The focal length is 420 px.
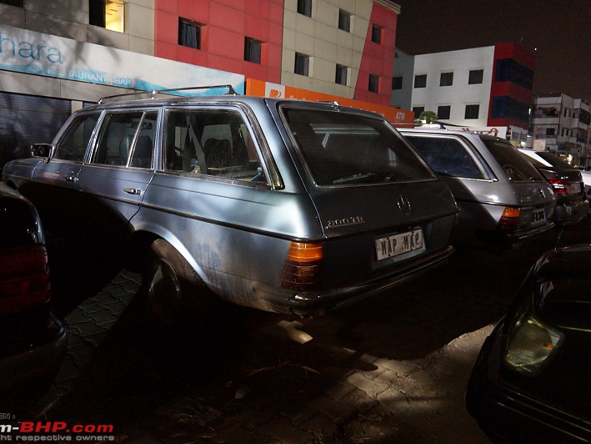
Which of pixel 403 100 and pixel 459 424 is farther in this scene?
pixel 403 100

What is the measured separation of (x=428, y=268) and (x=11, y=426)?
2.74 metres

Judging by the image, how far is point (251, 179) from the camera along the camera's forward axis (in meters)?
2.70

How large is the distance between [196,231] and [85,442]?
4.36 feet

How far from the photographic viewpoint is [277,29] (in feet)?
68.4

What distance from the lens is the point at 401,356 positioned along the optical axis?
3138mm

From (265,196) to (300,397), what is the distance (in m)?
1.24

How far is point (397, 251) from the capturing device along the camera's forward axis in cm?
290

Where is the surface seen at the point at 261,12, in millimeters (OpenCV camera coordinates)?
(-1625, -9911, 19950)

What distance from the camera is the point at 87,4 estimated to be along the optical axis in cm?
1426

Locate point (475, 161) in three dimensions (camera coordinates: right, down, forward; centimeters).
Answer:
(219, -74, 516)

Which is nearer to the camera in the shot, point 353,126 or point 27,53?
point 353,126

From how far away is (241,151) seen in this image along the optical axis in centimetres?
295

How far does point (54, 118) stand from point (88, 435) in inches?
563

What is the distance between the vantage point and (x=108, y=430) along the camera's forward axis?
2189mm

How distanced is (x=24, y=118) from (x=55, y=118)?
3.04 feet

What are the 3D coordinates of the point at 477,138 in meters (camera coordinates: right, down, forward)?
(2.28, -1.05, 5.31)

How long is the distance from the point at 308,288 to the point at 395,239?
2.65 feet

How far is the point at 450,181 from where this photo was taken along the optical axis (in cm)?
517

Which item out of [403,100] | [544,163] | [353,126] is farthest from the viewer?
[403,100]

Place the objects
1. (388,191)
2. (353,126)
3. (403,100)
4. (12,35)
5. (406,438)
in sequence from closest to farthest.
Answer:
(406,438), (388,191), (353,126), (12,35), (403,100)

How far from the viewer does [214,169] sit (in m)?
3.04

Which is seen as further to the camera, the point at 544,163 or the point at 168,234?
the point at 544,163
